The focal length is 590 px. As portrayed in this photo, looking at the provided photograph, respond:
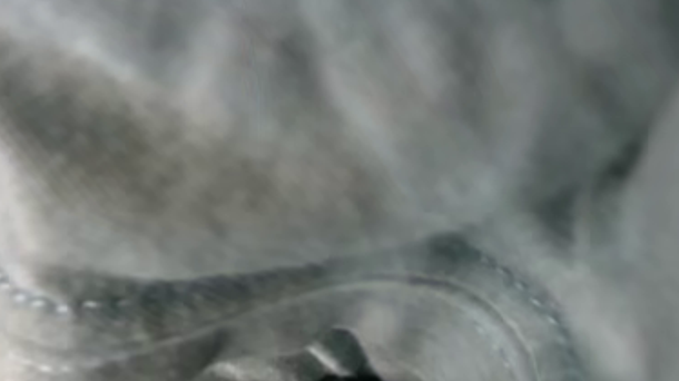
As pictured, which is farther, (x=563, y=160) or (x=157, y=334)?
(x=157, y=334)

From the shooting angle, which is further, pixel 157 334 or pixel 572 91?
pixel 157 334

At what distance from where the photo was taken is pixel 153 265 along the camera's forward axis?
91mm

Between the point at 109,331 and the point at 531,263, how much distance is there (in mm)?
67

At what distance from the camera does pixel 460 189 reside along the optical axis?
0.076 m

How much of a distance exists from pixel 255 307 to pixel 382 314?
0.066 ft

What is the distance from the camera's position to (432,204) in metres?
0.078

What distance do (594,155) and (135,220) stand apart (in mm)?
63

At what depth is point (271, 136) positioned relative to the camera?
7.8 centimetres

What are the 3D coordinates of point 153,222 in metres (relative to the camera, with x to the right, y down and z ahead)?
(-0.027, 0.005, 0.086)

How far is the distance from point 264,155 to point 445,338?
3.8 cm

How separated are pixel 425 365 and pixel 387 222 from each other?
2.6 cm

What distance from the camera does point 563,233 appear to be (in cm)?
7.6

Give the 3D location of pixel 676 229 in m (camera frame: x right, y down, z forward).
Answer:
(0.040, 0.005, 0.069)

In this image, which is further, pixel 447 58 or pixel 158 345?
pixel 158 345

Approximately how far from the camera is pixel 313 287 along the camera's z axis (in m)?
0.090

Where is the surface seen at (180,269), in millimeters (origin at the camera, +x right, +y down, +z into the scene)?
(-24, 12, 91)

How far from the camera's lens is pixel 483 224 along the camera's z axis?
0.078 meters

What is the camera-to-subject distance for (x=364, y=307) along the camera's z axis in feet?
0.294

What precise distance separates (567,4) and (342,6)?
25 millimetres

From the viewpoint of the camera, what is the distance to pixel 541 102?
0.068 meters
